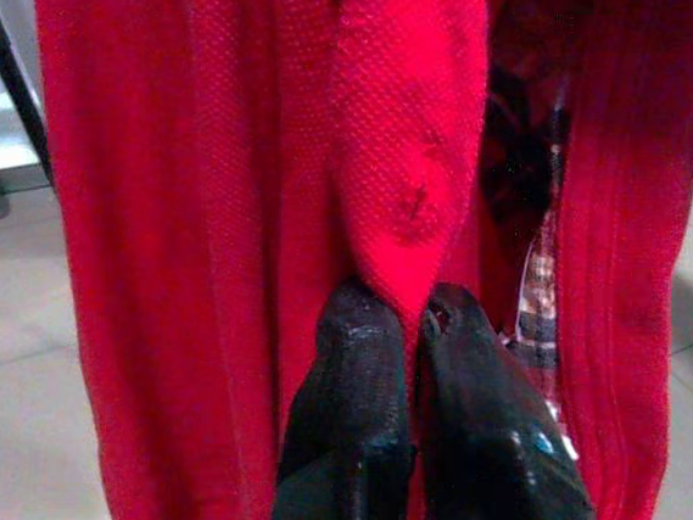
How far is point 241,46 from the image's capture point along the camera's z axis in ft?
0.29

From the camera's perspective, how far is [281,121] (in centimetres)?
8.9

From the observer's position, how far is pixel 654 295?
0.12 m

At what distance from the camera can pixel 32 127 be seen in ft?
2.21

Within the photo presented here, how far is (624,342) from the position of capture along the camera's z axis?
4.91 inches

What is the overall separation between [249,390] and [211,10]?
8.3cm

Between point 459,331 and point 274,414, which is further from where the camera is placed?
point 274,414

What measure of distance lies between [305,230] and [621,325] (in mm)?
87

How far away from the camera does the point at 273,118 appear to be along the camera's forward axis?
9.2 centimetres

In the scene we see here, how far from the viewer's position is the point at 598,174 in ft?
0.39

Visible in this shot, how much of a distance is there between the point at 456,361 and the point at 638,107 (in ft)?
0.28

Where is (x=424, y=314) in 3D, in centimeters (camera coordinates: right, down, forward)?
(1.2, 0.9, 7.8)

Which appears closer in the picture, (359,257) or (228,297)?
(359,257)

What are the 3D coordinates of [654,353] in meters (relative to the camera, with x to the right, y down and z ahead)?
(0.079, 0.024, 0.124)

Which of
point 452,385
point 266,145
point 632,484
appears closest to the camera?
point 452,385

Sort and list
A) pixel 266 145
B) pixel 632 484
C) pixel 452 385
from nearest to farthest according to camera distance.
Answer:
pixel 452 385 < pixel 266 145 < pixel 632 484

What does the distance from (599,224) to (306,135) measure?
3.06 inches

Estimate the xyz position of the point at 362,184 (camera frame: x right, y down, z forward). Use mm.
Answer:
(2, -11, 76)

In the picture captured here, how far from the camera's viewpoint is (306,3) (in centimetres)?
7.7

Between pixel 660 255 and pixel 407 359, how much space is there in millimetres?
82

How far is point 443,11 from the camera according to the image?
0.234 ft

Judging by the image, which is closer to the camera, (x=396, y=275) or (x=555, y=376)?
(x=396, y=275)

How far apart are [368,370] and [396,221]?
0.079ft
